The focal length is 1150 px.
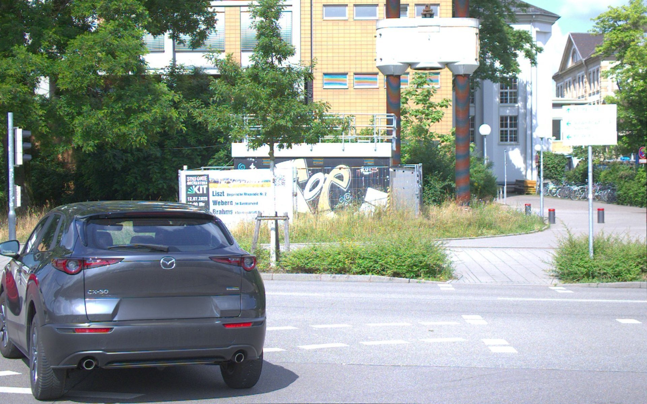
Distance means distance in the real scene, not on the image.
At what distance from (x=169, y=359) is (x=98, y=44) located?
27.7 m

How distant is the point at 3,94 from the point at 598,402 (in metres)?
26.9

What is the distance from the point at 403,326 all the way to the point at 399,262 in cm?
819

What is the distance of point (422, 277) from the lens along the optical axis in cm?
2251

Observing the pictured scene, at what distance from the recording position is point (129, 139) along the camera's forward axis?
3603 centimetres

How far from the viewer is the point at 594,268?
2164cm

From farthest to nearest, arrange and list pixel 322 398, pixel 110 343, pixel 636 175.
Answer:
pixel 636 175 → pixel 322 398 → pixel 110 343

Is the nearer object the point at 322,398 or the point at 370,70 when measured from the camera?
the point at 322,398

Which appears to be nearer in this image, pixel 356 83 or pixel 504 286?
pixel 504 286

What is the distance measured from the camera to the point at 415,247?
23.0m

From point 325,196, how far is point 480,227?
4655mm

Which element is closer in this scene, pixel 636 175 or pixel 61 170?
pixel 61 170

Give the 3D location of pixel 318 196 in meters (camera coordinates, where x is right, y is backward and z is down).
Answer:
(-0.09, -34.18, -0.04)

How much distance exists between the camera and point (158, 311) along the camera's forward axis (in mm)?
8275

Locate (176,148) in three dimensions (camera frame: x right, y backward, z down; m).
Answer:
(-5.21, -41.62, -1.77)

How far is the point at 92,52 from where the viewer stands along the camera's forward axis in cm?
3496

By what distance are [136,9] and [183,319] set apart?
28825 millimetres

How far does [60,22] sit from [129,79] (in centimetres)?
275

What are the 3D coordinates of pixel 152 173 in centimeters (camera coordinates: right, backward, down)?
(-604, -4135, -87)

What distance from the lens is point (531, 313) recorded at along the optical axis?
16.2 metres

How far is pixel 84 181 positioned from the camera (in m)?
46.5

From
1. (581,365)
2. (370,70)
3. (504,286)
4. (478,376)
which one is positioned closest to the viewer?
(478,376)

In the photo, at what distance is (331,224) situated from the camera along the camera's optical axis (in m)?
31.7
